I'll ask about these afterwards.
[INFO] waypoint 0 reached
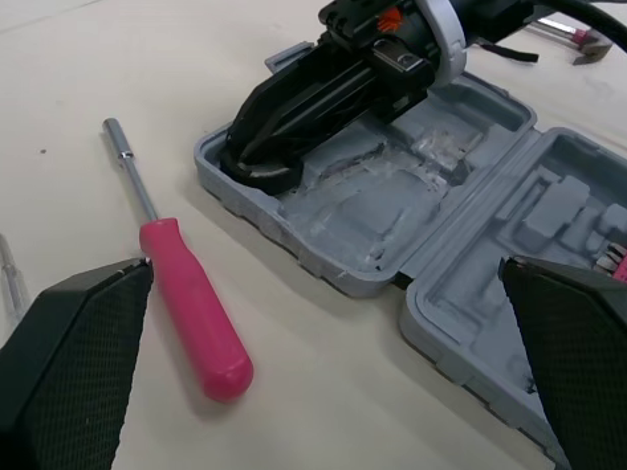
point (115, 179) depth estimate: 26 centimeters
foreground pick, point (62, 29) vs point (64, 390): point (64, 390)
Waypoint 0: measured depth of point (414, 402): 22 centimeters
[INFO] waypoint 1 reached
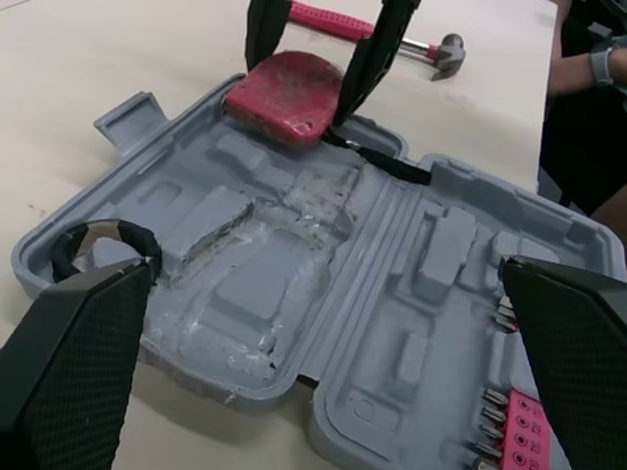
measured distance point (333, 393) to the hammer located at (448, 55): 37 centimeters
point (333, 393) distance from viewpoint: 19 centimeters
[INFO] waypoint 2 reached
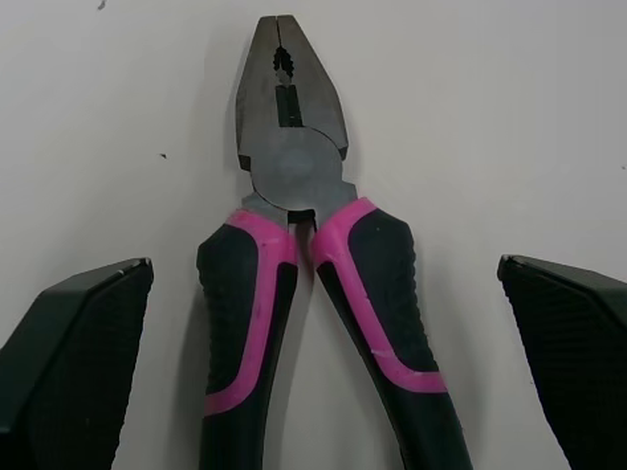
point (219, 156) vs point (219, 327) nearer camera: point (219, 327)
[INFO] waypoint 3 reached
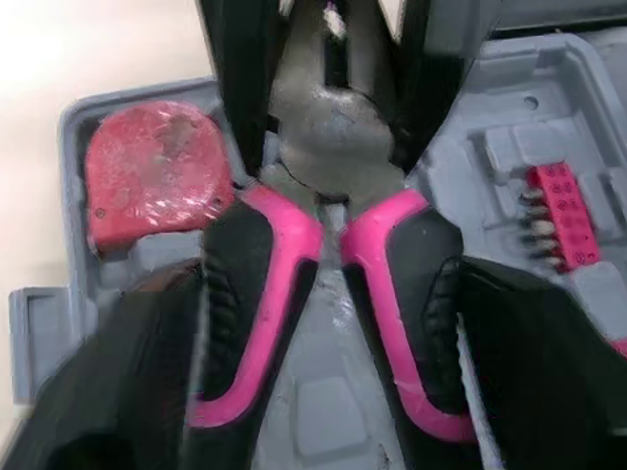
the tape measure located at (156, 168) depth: 22 centimeters
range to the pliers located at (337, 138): 10 centimeters
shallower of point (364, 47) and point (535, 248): point (364, 47)
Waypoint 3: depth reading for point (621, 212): 23 centimeters
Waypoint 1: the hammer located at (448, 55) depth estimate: 46 centimeters
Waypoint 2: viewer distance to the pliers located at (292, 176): 13 centimeters
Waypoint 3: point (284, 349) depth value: 9 centimeters
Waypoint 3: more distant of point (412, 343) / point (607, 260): point (607, 260)
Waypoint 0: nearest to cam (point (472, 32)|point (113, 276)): point (113, 276)
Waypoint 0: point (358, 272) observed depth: 23 centimeters
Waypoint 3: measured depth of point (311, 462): 20 centimeters
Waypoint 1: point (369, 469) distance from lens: 17 centimeters
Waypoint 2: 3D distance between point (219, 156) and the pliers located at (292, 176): 3 centimeters
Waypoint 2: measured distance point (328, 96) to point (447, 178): 4 centimeters
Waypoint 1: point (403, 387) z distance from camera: 21 centimeters
